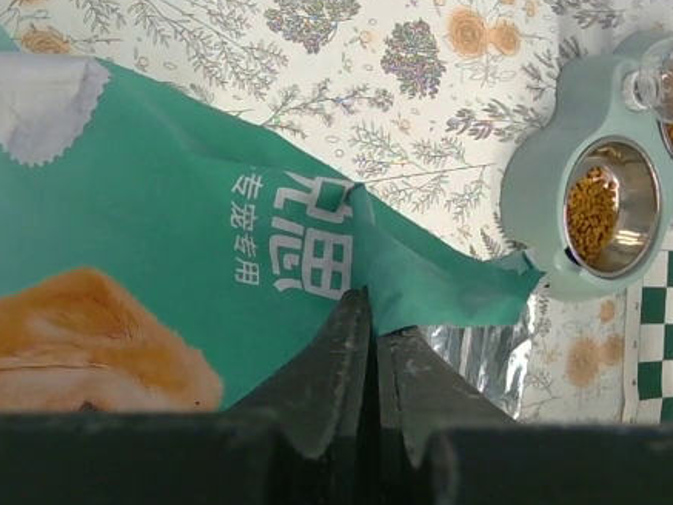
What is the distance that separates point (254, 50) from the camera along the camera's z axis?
1.489 ft

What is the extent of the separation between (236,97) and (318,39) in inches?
3.03

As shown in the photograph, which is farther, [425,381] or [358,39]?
[358,39]

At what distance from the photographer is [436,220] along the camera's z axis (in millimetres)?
526

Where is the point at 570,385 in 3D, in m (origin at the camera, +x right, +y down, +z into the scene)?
(0.214, 0.122, 0.597)

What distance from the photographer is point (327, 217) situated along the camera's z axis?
15.6 cm

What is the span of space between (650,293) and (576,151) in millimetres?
207

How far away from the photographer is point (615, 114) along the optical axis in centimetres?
53.7

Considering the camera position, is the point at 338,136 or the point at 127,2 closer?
the point at 127,2

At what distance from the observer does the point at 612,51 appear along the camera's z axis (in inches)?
23.86

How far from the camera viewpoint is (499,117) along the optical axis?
550mm

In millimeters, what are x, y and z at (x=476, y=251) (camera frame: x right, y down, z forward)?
(117, -1, 544)

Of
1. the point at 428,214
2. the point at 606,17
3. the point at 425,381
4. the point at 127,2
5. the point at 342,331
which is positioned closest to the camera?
the point at 425,381

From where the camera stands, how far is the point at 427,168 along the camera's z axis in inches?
20.48

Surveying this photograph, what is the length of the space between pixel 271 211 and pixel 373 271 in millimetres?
34

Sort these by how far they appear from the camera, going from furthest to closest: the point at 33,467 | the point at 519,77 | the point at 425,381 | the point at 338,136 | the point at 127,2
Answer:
the point at 519,77
the point at 338,136
the point at 127,2
the point at 425,381
the point at 33,467

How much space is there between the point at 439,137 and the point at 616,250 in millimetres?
192

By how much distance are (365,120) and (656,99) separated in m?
0.250

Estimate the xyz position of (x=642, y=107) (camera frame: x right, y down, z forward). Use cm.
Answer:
(26.2, -12.4, 54.2)

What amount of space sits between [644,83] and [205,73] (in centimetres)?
35.6

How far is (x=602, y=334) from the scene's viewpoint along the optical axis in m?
0.614

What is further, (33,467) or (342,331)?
(342,331)

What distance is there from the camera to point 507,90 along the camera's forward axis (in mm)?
552
